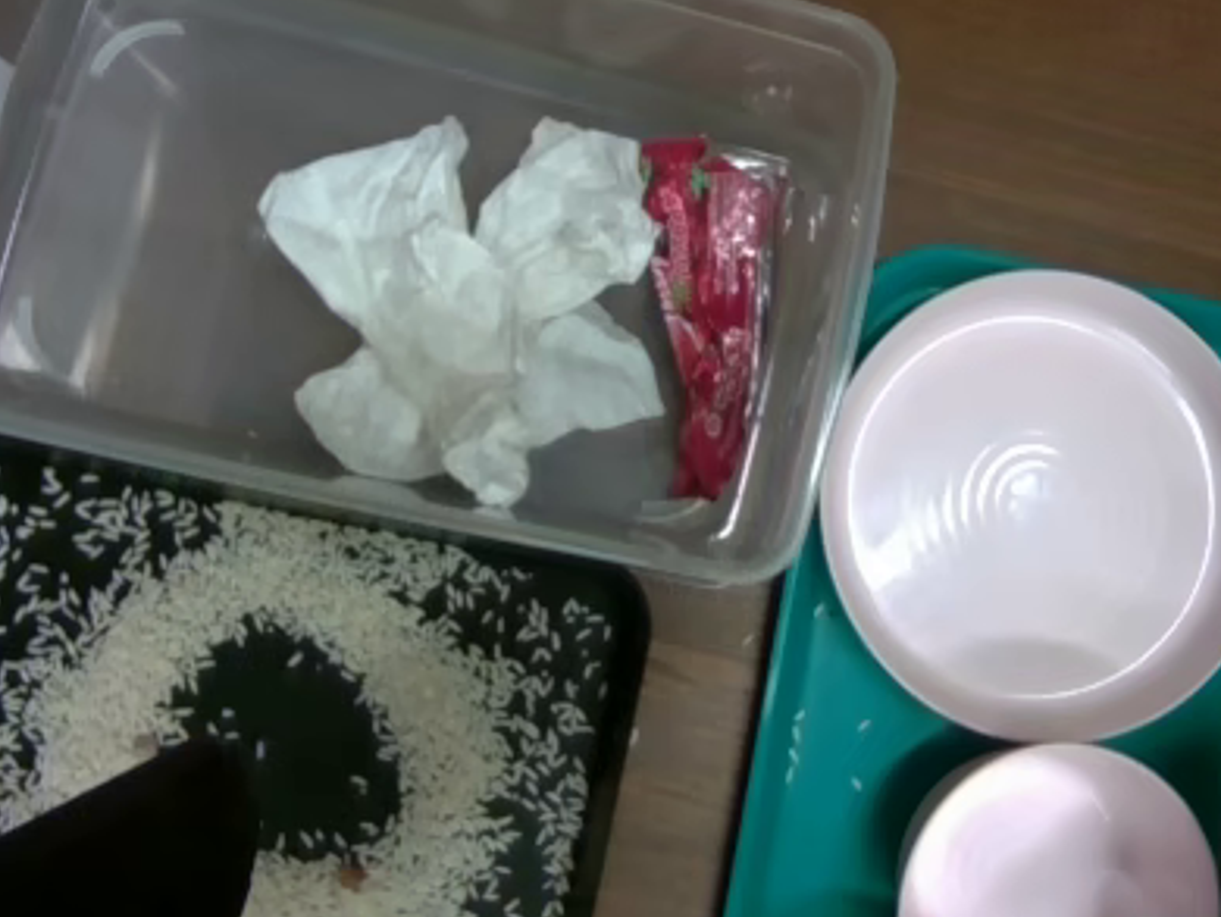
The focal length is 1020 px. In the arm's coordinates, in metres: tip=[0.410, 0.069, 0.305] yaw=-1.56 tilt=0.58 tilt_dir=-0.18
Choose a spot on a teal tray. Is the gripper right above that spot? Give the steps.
Teal tray: pixel (856, 749)
Spot straight below the gripper: (639, 610)
Gap right in the image ≈ 0.086 m
Gap up in the image ≈ -0.054 m
Image right, in the arm's axes = (cos(yaw), sin(yaw)) = (cos(-1.56), sin(-1.56)) = (0.011, -1.000)
Image up, in the arm's axes = (-sin(yaw), cos(yaw)) = (1.000, 0.011)
Move = gap right · image right + gap up · image up = 0.086 · (0.011, -1.000) + (-0.054) · (1.000, 0.011) = (-0.053, -0.087) m
Goal = tip + move = (0.410, 0.069) + (-0.053, -0.087) = (0.357, -0.018) m
Length of the move = √((-0.053)² + (-0.087)²) = 0.102 m
Lined up (within 0.02 m)? 0.102 ≥ 0.02, so no
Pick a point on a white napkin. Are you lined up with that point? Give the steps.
White napkin: pixel (496, 367)
Spot straight below the gripper: (639, 610)
Gap right in the image ≈ -0.054 m
Gap up in the image ≈ 0.086 m
Image right, in the arm's axes = (cos(yaw), sin(yaw)) = (cos(-1.56), sin(-1.56)) = (0.011, -1.000)
Image up, in the arm's axes = (-sin(yaw), cos(yaw)) = (1.000, 0.011)
Move = gap right · image right + gap up · image up = -0.054 · (0.011, -1.000) + 0.086 · (1.000, 0.011) = (0.085, 0.055) m
Goal = tip + move = (0.410, 0.069) + (0.085, 0.055) = (0.495, 0.124) m
Length of the move = √(0.085² + 0.055²) = 0.101 m
Lined up (within 0.02 m)? 0.101 ≥ 0.02, so no
